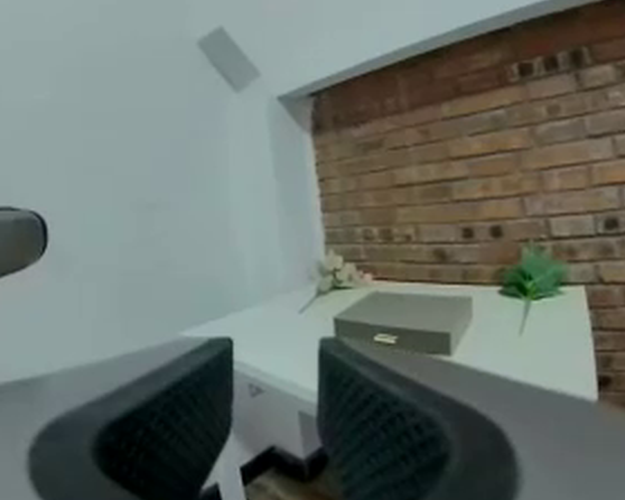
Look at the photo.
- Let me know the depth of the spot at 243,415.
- Around 119.5 cm.
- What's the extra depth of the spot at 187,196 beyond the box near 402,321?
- It's 35.6 cm farther away.
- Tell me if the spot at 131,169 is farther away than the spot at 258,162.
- no
